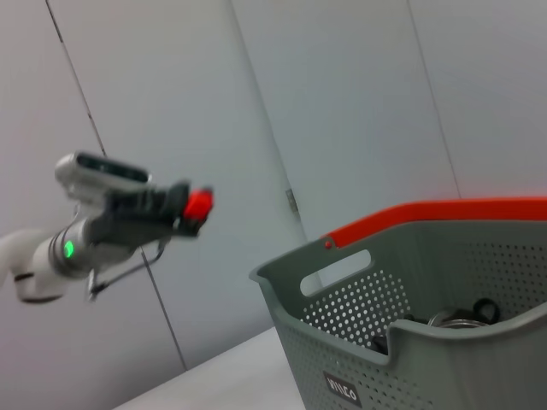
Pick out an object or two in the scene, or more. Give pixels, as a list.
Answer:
- green light [69, 249]

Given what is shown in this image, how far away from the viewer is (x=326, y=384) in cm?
50.0

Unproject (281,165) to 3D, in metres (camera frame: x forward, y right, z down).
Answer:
(0.995, 0.005, -0.080)

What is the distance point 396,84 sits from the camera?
0.668m

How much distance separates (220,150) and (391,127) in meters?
0.369

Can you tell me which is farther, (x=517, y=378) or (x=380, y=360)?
(x=380, y=360)

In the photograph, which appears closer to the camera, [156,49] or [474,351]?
[474,351]

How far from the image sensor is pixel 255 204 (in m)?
0.988

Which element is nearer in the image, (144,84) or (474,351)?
(474,351)

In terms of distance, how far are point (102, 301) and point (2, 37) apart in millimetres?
470

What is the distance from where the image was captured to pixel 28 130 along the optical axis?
0.865 metres

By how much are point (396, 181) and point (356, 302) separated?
182 mm

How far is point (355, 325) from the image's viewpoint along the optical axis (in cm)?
67.6

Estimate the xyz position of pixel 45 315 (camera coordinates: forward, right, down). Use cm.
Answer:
(89.0, -39.7, 18.6)

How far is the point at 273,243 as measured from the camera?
1004 mm

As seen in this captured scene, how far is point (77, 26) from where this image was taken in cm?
88.0

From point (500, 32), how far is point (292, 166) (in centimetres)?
48.8

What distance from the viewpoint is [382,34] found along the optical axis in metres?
0.660
